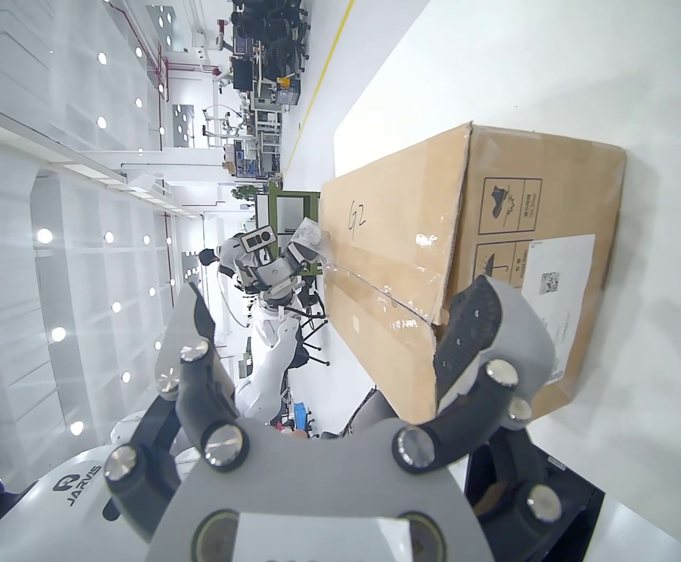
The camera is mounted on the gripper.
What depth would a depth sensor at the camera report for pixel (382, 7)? 5.1 ft.
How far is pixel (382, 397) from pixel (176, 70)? 26.0 ft.
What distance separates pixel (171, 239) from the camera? 21.5 ft.
